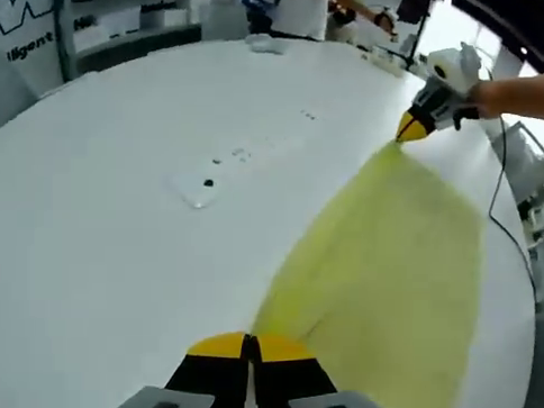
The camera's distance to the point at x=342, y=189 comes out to 26.2 centimetres.
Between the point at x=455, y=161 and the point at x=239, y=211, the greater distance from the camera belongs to the point at x=455, y=161.
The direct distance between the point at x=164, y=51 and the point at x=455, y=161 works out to 88.1 centimetres.
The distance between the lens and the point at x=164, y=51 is 60.6 centimetres.
